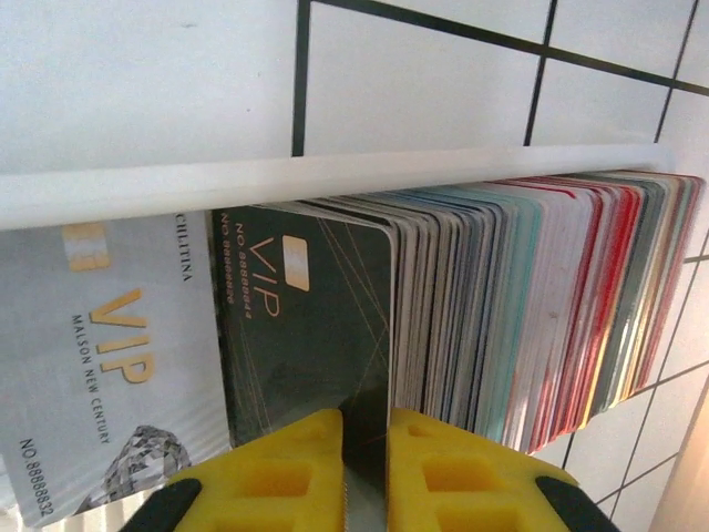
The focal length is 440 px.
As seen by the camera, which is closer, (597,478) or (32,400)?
(32,400)

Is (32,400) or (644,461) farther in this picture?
(644,461)

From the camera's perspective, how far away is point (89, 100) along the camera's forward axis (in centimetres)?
9.9

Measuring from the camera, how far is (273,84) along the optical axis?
11.9 cm

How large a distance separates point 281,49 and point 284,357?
8.1 centimetres

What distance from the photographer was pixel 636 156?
0.22 meters

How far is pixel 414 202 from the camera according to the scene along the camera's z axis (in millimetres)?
100

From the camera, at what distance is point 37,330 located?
0.10m

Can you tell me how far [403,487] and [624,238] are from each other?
0.349 feet

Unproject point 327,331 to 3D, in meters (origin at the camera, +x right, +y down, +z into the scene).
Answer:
(-0.006, 0.013, 0.091)

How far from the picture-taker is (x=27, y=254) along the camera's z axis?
3.94 inches

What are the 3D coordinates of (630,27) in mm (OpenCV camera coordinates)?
(119, -104, 186)

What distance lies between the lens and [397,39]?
133mm

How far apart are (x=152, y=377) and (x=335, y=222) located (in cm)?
7.6

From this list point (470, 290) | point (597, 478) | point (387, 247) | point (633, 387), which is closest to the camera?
point (387, 247)

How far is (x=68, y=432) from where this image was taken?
11.6 cm

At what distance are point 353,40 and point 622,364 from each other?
139mm

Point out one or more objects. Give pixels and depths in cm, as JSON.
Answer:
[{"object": "grey VIP card", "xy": [100, 355], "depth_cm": 11.3}, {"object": "credit cards", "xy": [521, 310], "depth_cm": 11.1}, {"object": "dark VIP card", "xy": [310, 333], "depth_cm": 9.5}]
